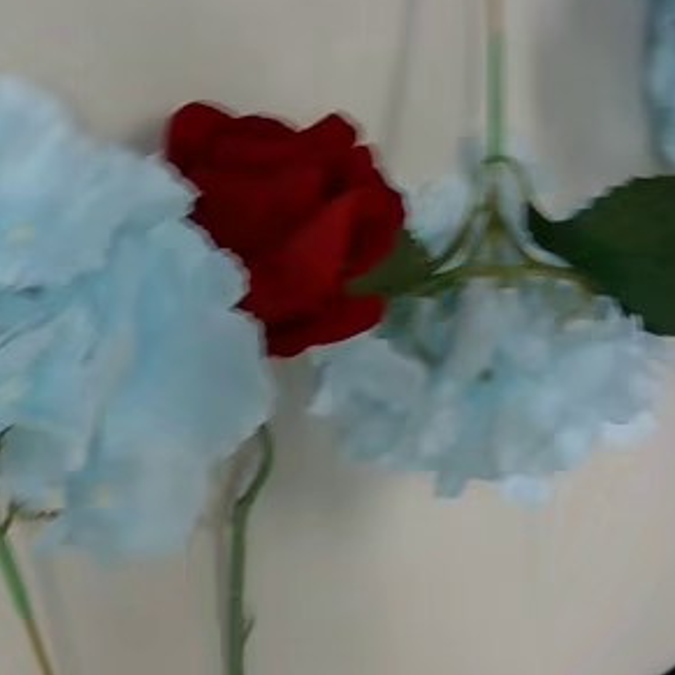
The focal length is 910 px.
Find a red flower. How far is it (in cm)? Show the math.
Location: (288, 216)
Edge pixels: (248, 116), (365, 333)
Size in the image = sqrt((365 - 248)^2 + (333 - 116)^2) = 247 px
Real size: about 7.9 cm
Distance = focal length * real size / size in the image = 910 * 7.9 / 247 = 29.1 cm
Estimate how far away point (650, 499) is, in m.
0.485
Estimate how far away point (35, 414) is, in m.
0.185
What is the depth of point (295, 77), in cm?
32.5
